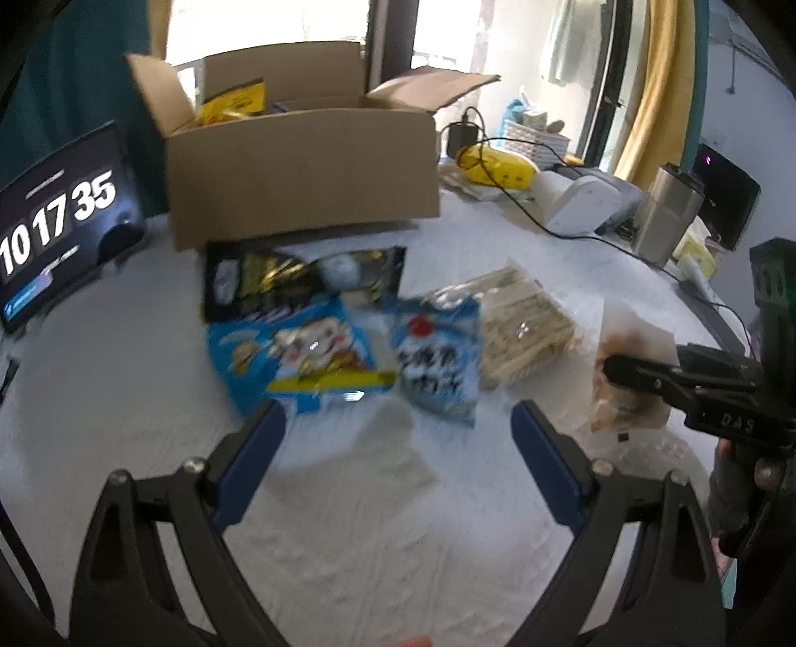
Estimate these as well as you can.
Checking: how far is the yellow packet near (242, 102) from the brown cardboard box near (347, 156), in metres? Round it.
Looks like 0.24 metres.
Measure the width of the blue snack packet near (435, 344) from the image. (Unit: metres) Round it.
Roughly 0.04 metres.
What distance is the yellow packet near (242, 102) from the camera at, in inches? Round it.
Roughly 12 inches.
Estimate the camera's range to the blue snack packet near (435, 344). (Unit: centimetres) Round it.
It's roughly 16 centimetres from the lens.
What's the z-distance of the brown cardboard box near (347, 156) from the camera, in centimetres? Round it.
Roughly 24 centimetres from the viewpoint.
